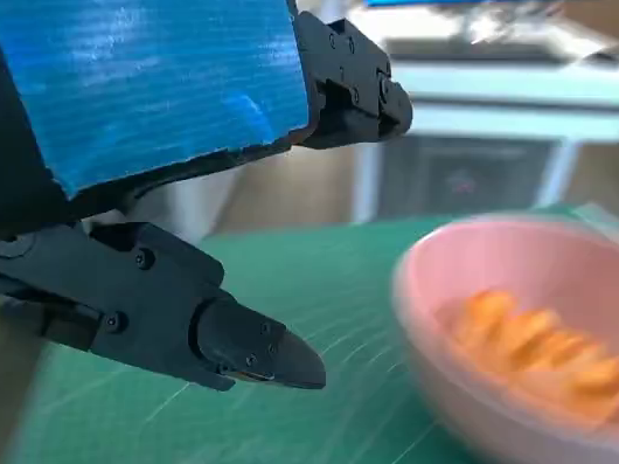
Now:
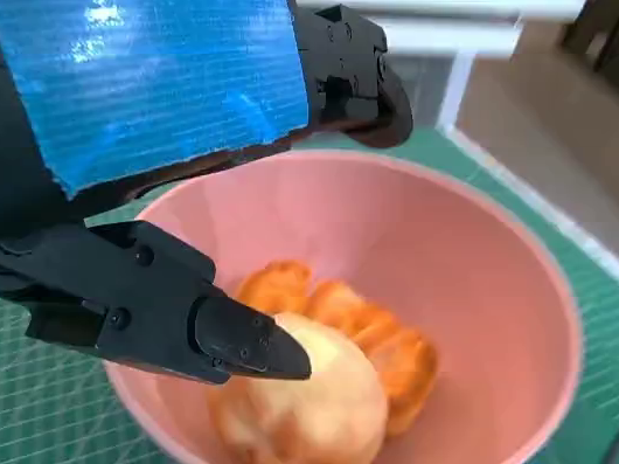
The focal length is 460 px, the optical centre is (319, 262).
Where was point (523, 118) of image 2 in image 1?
[617, 199]
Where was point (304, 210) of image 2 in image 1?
[490, 262]
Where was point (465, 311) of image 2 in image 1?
out of view
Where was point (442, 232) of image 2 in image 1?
[608, 283]
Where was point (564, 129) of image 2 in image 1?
out of view
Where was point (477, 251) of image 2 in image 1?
out of view
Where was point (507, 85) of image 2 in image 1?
[598, 167]
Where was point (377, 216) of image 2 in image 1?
[550, 269]
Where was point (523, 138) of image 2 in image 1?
[618, 218]
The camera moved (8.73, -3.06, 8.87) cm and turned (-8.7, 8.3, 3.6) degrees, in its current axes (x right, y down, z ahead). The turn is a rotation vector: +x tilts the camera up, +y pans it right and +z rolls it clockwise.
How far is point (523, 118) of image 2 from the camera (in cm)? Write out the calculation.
Match in image 1: (617, 199)
Lens distortion: small
Corrected for the turn = (617, 199) rotated by (8.7, -8.3, -3.6) degrees = (532, 118)
Disparity in x = 532 − 523 = 9 px, too small to triangulate
Depth by eye ≈ 221.1 cm
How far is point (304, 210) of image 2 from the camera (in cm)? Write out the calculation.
Match in image 1: (490, 262)
Lens distortion: small
Corrected for the turn = (490, 262) rotated by (8.7, -8.3, -3.6) degrees = (417, 185)
Disparity in x = 417 − 304 = 113 px
Pixels from centre = 417 − 319 = 98 px
Depth = (focal length × move right − pixels from centre × move ahead) / disparity = (460 × 8.73 − 98 × 8.87) / 113 = (4015.8 − 869.26) / 113 = 3146.54 / 113 = 27.8 cm
